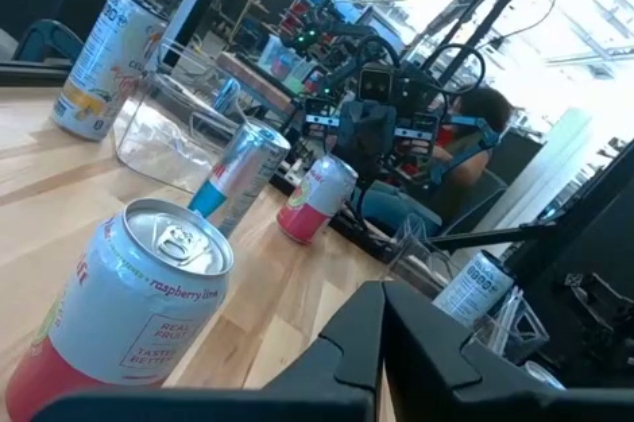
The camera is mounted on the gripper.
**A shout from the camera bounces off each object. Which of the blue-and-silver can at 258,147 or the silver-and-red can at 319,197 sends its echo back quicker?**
the blue-and-silver can

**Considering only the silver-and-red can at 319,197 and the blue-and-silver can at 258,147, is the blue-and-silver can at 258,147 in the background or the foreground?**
the foreground

